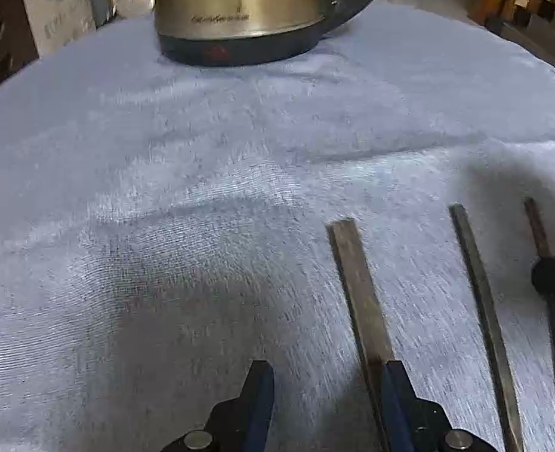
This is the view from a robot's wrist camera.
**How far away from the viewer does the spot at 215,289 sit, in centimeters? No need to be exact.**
15 cm

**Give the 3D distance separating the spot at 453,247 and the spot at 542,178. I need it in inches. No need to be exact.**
4 in

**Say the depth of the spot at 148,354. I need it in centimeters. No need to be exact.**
13 cm

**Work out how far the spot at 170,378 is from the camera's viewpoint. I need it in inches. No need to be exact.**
5 in

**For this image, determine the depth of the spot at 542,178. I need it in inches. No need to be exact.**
8 in

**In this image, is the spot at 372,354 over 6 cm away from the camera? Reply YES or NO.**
YES

